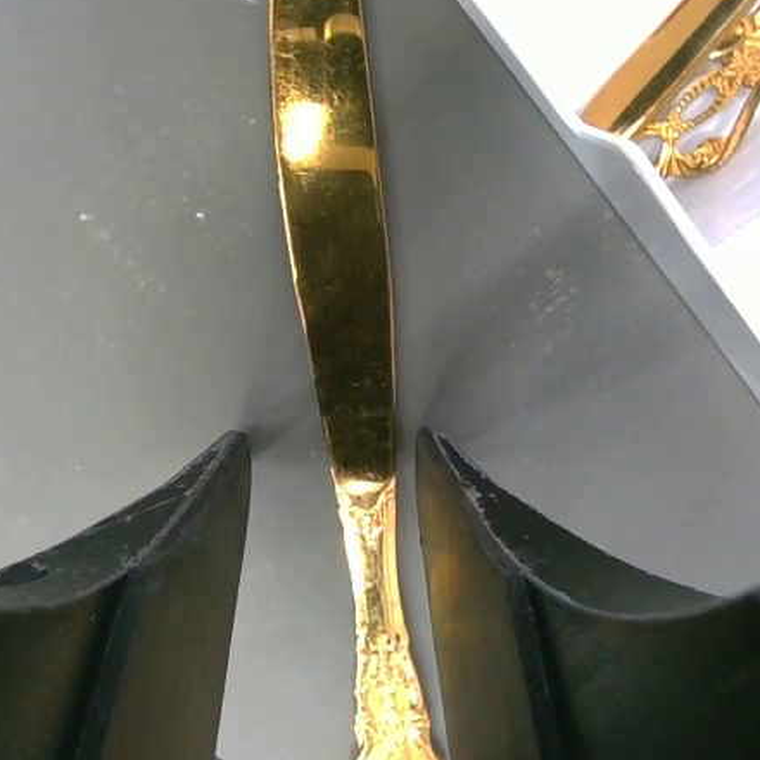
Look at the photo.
The remaining forward travel before the fingers are even with the gold utensil seen at (332,201) is 2.5 centimetres.
